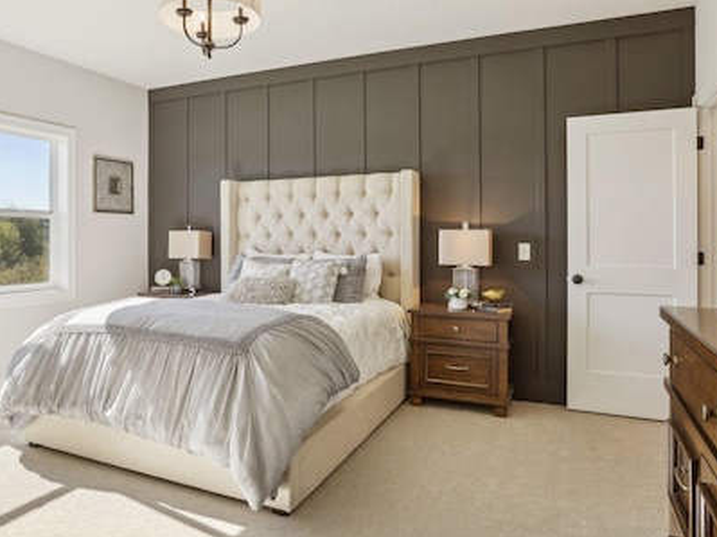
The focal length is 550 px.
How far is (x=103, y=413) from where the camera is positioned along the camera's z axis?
8.78 feet

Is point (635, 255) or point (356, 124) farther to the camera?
point (356, 124)

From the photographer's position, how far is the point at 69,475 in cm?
273

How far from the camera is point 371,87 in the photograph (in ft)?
15.1

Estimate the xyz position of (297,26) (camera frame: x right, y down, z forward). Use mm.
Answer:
(-447, -1752, 3867)

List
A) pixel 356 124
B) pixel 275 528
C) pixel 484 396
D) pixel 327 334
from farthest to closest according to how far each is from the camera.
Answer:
pixel 356 124 > pixel 484 396 > pixel 327 334 > pixel 275 528

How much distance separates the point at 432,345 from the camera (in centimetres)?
399

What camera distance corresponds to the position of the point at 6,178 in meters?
4.18

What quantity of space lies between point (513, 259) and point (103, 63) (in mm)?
3796

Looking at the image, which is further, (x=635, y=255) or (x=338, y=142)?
(x=338, y=142)

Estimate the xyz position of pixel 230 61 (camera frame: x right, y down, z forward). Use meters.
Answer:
(-1.12, -1.81, 4.65)

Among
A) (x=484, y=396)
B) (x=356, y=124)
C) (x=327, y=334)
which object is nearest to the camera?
(x=327, y=334)

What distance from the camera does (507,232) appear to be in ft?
14.1

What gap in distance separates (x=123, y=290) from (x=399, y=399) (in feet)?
9.77

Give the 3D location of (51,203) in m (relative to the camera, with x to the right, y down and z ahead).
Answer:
(-2.71, -0.57, 4.58)

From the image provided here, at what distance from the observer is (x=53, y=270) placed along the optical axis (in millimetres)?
4627

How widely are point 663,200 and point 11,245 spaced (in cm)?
485

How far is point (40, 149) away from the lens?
4464 mm

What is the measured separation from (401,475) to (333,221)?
7.39ft

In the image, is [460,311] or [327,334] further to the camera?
[460,311]

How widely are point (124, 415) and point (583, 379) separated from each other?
9.94 ft

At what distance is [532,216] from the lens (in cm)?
422

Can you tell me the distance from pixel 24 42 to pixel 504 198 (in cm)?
388
